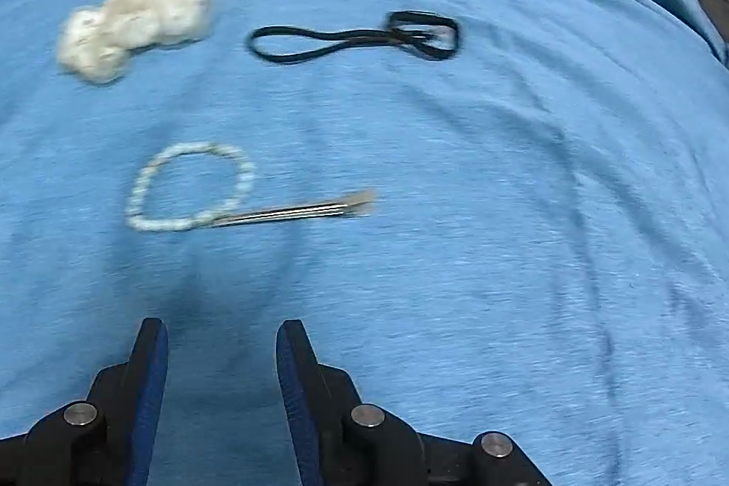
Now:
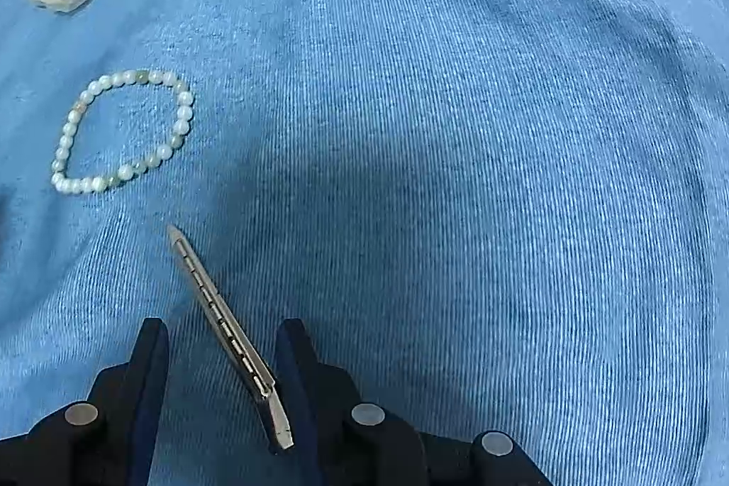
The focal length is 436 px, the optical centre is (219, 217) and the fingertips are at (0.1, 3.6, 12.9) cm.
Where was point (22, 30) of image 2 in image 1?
[50, 90]
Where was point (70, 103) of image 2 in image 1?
[138, 161]
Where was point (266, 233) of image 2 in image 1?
[317, 262]
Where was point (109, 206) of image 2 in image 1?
[187, 244]
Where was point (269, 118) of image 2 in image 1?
[309, 185]
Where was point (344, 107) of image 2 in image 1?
[361, 181]
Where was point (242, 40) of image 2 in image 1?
[281, 129]
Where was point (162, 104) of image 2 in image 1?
[226, 170]
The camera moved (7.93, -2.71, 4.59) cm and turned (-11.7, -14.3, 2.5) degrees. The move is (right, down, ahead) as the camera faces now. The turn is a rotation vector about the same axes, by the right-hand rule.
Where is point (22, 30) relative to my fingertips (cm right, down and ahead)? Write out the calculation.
Match in image 1: (50, 90)
Lens distortion: too large to triangulate
Depth ≈ 26.6 cm
Right of the camera ≈ -14.0 cm
Down from the camera ≈ -13.2 cm
Offset = (right, down, depth) − fingertips = (-14.0, -13.2, 26.6) − (0.1, 3.6, 12.9) = (-14.1, -16.8, 13.7) cm
Would the fingertips close on that exact spot? no
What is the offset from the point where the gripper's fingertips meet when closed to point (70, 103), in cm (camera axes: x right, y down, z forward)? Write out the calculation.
Match in image 1: (138, 161)
Lens distortion: small
Corrected for the turn = (138, 161) rotated by (11.7, 14.3, -2.5) degrees = (242, 69)
Shift in x = 242 − 70 = 172 px
Pixels from centre = 242 − 219 = 23 px
Depth = (focal length × move right − pixels from centre × move ahead) / shift = (436 × 7.93 − 23 × 4.59) / 172 = (3457.48 − 105.57) / 172 = 3351.91 / 172 = 19.5 cm
Right of the camera ≈ -7.1 cm
Down from the camera ≈ -5.5 cm
Offset = (right, down, depth) − fingertips = (-7.1, -5.5, 19.5) − (0.1, 3.6, 12.9) = (-7.2, -9.1, 6.6) cm
Would the fingertips close on that exact spot? no
